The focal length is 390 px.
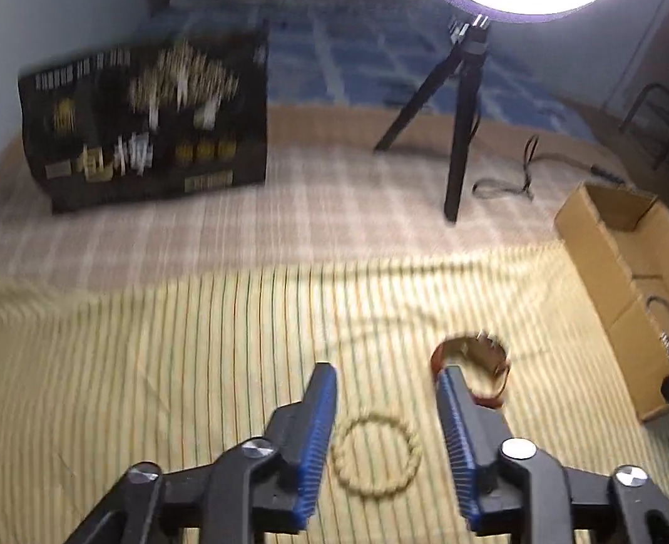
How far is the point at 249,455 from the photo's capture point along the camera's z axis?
0.246ft

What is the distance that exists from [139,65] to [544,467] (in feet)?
1.172

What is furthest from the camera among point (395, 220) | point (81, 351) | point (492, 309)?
point (395, 220)

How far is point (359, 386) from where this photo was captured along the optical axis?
25.8 cm

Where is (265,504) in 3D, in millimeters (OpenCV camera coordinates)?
(-15, 46, 66)

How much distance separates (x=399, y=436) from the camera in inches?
9.39

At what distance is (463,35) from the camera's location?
0.915 ft

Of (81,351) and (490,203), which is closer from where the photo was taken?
(81,351)

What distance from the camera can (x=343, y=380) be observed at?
0.259m

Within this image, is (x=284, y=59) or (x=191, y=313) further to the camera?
(x=284, y=59)

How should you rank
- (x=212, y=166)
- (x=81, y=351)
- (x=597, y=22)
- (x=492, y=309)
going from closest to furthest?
(x=81, y=351), (x=492, y=309), (x=212, y=166), (x=597, y=22)

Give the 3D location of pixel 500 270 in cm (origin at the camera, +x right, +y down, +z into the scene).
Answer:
(15.3, -0.2, 33.3)

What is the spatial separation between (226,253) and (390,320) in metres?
0.144

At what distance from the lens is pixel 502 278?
12.91 inches

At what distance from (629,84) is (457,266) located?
2.201 m

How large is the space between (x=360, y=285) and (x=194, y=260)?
0.138 m

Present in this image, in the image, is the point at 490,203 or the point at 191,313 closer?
the point at 191,313

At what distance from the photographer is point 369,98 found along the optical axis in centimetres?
54.8

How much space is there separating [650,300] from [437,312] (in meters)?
0.284

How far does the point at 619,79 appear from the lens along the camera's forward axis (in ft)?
4.925

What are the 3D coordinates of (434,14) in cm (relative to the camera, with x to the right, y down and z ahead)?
(29.4, -84.0, 102.1)

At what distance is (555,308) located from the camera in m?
0.319

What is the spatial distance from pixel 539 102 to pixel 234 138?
0.681 metres
